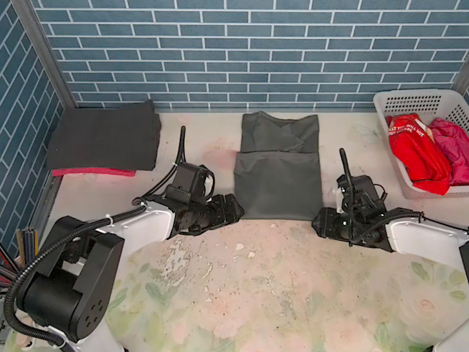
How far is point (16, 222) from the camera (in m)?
0.974
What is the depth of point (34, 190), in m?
1.052
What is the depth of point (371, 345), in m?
0.810
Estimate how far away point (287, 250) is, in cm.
93.9
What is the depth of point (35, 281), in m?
0.479
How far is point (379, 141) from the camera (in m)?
1.177
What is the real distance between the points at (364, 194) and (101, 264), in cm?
49.1
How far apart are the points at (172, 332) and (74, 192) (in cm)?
46.9
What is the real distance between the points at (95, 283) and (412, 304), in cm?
70.1
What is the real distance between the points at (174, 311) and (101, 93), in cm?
70.8
